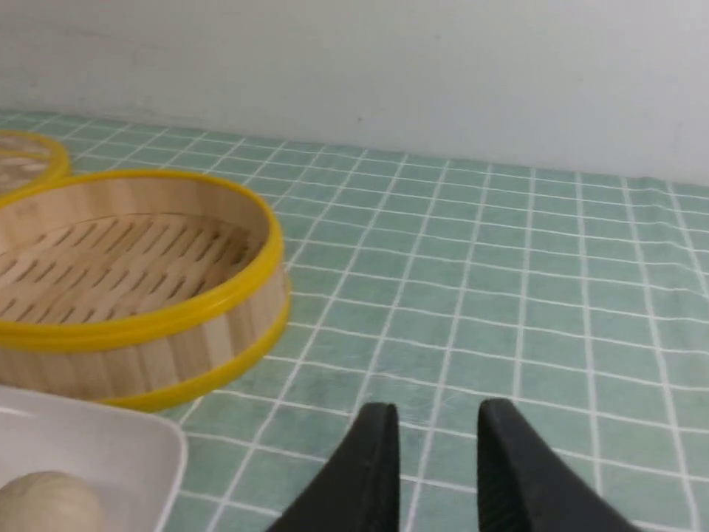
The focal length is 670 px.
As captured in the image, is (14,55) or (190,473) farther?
(14,55)

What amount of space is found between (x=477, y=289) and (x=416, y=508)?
0.219m

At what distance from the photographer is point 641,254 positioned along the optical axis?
1.872 feet

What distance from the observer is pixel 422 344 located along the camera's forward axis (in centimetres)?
46.8

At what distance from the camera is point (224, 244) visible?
1.776 ft

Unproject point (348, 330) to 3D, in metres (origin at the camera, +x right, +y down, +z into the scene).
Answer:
(-0.004, 0.047, 0.483)

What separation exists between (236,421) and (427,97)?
0.456 metres

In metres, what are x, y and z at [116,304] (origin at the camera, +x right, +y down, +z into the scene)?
(-0.160, 0.026, 0.469)

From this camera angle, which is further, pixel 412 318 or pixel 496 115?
pixel 496 115

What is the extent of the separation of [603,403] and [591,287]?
137 millimetres

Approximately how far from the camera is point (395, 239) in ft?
1.963

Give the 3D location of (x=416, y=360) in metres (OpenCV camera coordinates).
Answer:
(0.042, 0.065, 0.453)

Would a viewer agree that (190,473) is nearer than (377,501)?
No

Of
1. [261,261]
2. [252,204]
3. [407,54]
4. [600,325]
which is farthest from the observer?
[407,54]

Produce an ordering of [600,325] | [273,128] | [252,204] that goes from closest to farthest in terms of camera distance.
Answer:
[600,325]
[252,204]
[273,128]

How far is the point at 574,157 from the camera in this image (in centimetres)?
72.3

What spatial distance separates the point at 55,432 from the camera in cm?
38.7

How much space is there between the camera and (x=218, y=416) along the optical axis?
0.411 meters

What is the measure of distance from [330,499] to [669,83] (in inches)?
27.10

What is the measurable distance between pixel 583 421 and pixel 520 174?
37.5cm

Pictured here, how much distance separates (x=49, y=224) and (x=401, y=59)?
38.5 cm

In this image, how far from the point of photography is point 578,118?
700mm

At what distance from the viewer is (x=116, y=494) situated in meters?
0.352
